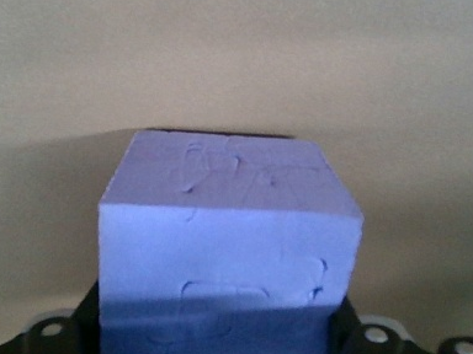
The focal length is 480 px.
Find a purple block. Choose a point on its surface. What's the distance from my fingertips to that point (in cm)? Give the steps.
Where the fingertips would meet: pixel (221, 299), depth ≈ 16.4 cm
Purple block: pixel (229, 234), depth ≈ 11.0 cm
Ahead = object depth - fingertip depth = 11.0 - 16.4 = -5.4 cm
Right of the fingertips ≈ 0.5 cm
Down from the fingertips ≈ -3.6 cm
Straight-line distance = sqrt(ahead^2 + right^2 + down^2) = sqrt((-5.4)^2 + 0.5^2 + (-3.6)^2) = 6.5 cm
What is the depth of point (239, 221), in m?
0.110
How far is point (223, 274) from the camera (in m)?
0.113
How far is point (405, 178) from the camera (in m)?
0.192
